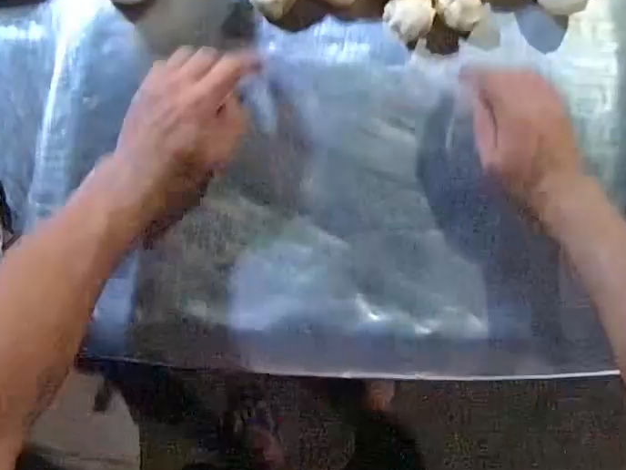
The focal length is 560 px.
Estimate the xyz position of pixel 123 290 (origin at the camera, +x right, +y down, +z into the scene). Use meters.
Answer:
(-0.169, 0.051, 0.475)

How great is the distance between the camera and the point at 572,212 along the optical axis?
423 mm

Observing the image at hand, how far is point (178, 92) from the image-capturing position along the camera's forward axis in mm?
409

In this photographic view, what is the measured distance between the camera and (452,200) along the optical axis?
50.3 centimetres

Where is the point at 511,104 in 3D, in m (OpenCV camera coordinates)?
(0.167, -0.110, 0.443)

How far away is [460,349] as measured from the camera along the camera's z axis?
1.566 ft

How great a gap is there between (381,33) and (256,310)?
27.9 centimetres

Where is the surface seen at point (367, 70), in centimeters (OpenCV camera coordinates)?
(5.0, -15.2, 50.3)

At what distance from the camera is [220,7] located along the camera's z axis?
0.51 metres

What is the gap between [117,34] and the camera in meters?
0.49

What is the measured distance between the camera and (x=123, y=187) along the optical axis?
40.6 cm

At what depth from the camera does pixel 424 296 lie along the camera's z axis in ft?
1.60

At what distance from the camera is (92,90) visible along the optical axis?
492 millimetres
